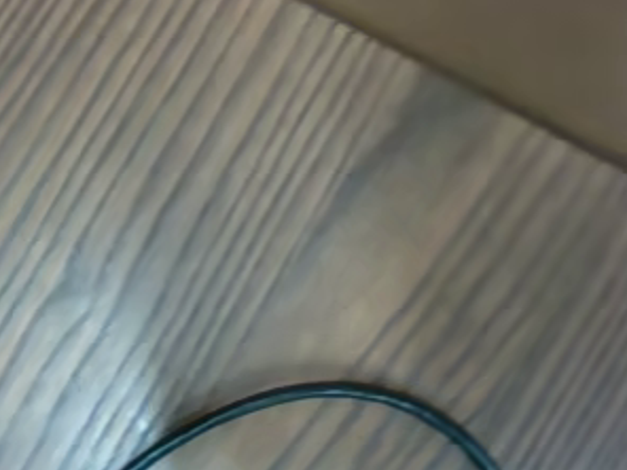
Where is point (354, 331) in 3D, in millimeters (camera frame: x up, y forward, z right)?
(-30, 214, 12)

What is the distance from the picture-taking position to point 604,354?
0.22 m

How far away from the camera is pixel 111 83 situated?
0.22 metres

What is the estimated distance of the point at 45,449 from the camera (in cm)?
20.4

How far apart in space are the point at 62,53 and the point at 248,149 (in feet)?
0.23

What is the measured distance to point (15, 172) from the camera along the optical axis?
0.22 m

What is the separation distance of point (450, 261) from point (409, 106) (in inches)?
1.96

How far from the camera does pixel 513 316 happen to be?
8.52 inches

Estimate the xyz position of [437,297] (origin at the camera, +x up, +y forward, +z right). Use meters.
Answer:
(-0.019, 0.216, 0.037)

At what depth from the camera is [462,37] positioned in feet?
0.74

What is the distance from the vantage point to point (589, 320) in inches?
8.54

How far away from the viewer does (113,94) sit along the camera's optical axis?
221 mm

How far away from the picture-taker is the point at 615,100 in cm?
22.2

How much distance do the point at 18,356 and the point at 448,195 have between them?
14.5 cm

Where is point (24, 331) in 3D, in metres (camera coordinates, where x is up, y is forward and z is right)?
(-0.031, 0.209, -0.093)

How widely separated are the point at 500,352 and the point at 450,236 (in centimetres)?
3.8

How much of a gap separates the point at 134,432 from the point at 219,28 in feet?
0.43

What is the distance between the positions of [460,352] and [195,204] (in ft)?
0.30
